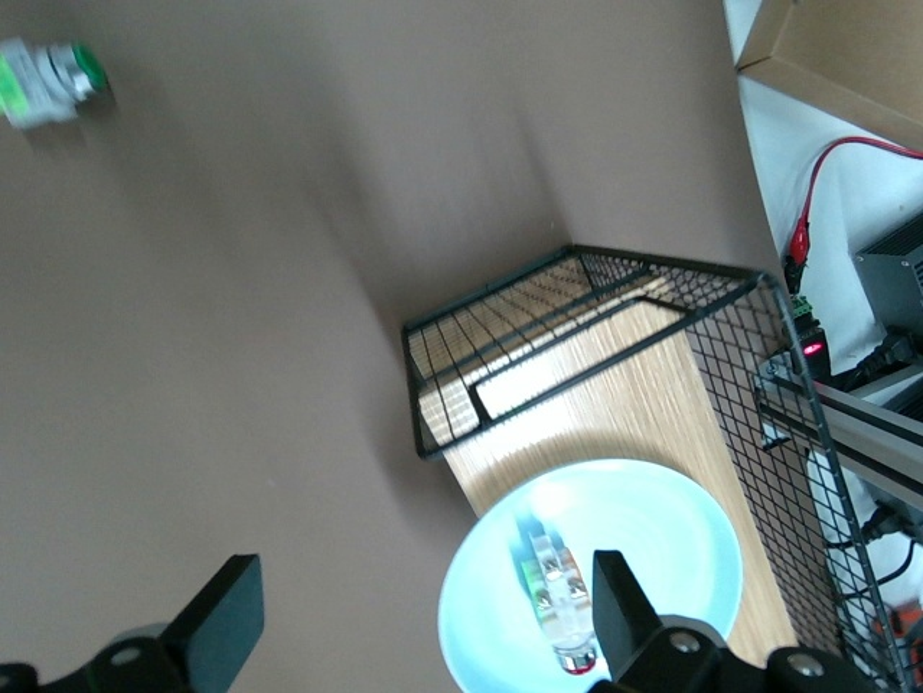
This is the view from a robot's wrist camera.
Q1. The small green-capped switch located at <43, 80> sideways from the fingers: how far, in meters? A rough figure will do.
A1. About 0.26 meters left.

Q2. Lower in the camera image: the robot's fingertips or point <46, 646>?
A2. In the camera image, point <46, 646> appears lower than the robot's fingertips.

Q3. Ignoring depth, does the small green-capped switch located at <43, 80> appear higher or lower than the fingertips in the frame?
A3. In the frame, the small green-capped switch located at <43, 80> appears higher than the fingertips.

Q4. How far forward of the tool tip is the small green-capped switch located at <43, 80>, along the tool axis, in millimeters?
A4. Close to 213 millimeters.

